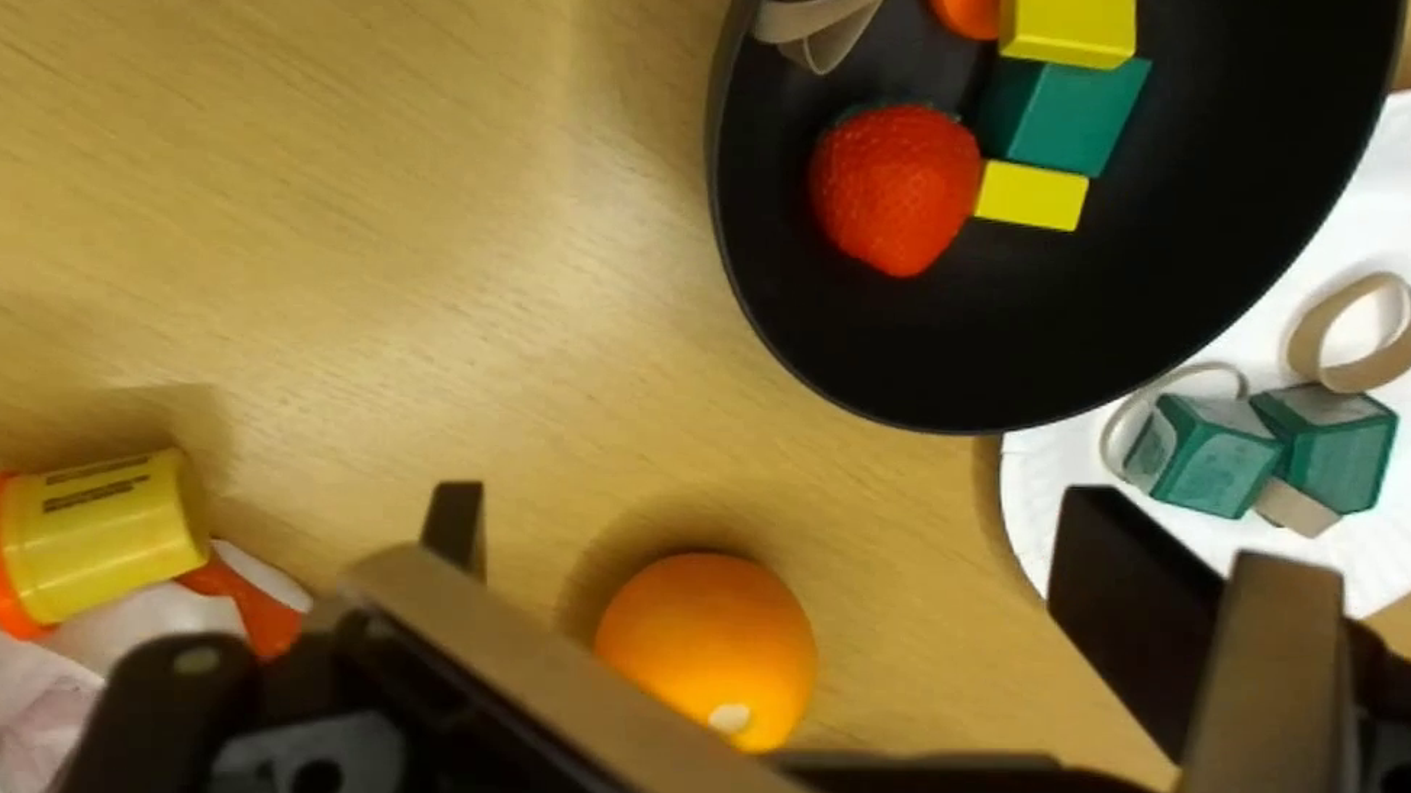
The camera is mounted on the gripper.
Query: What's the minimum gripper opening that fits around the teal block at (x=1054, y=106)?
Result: 2.8 cm.
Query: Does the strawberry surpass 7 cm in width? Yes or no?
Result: No.
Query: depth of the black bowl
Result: 32.9 cm.
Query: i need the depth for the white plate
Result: 35.4 cm.
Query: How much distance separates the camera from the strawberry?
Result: 28.6 cm.
